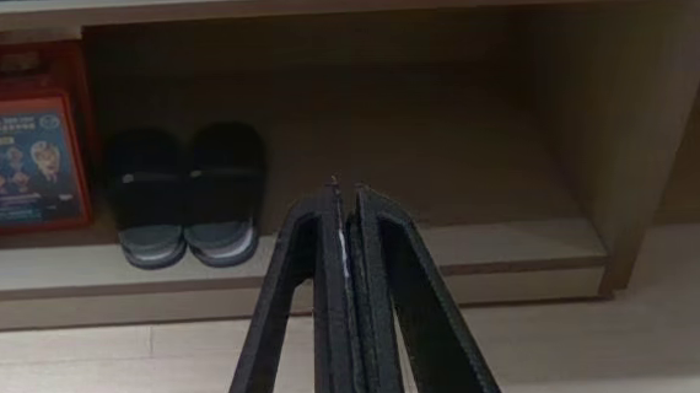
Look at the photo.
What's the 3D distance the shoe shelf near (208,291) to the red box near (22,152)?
About 280 millimetres.
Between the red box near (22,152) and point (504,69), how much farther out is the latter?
Point (504,69) sits 416 millimetres further back.
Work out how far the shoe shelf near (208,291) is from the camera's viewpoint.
It's about 965 millimetres away.
